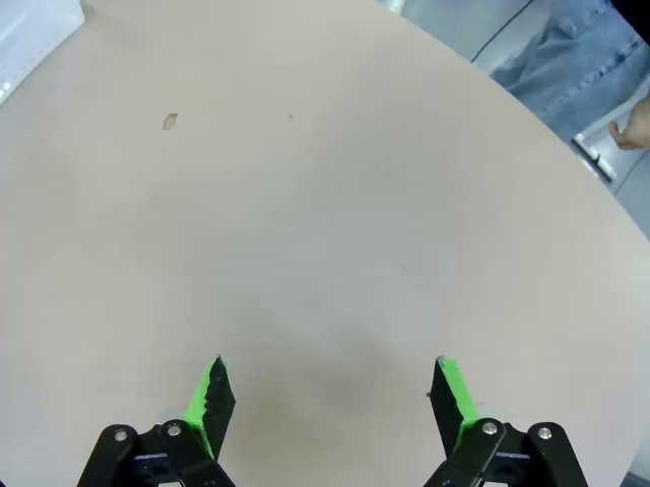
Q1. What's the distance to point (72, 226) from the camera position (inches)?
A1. 9.3 in

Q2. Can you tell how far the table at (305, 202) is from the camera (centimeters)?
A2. 26.7 cm

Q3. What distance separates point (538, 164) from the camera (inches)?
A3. 12.3 in

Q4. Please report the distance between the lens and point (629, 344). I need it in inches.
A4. 11.6 in

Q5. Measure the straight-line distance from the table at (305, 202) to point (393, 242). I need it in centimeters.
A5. 7.2 cm

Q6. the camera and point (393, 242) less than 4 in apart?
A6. no

